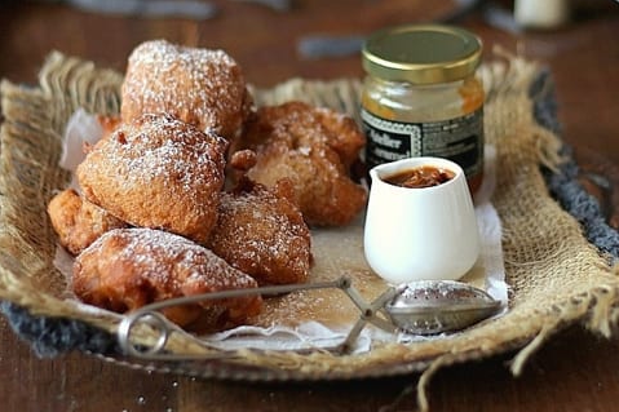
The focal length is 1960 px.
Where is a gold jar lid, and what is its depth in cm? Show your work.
Location: (421, 53)
Endpoints: (362, 54), (481, 52)
Size in the image = sqrt((481 - 362)^2 + (54 - 52)^2) = 119 px
Real size: about 6.1 cm
Depth = focal length * real size / size in the image = 1960 * 6.1 / 119 = 100.5 cm
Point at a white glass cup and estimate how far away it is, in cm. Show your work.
Location: (420, 225)
Endpoints: (397, 160), (440, 279)
Size in the image = sqrt((440 - 397)^2 + (279 - 160)^2) = 127 px
Real size: about 6.0 cm
Depth = focal length * real size / size in the image = 1960 * 6.0 / 127 = 92.6 cm
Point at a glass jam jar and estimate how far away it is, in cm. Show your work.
Location: (424, 97)
Endpoints: (403, 26), (472, 190)
Size in the image = sqrt((472 - 403)^2 + (190 - 26)^2) = 178 px
Real size: about 9.2 cm
Depth = focal length * real size / size in the image = 1960 * 9.2 / 178 = 101.3 cm
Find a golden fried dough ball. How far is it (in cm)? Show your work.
Location: (160, 277)
Endpoints: (74, 260), (261, 298)
Size in the image = sqrt((261 - 74)^2 + (298 - 260)^2) = 191 px
Real size: about 8.7 cm
Depth = focal length * real size / size in the image = 1960 * 8.7 / 191 = 89.3 cm
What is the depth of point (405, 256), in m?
0.94
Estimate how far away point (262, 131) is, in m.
1.02
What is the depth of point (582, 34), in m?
1.32
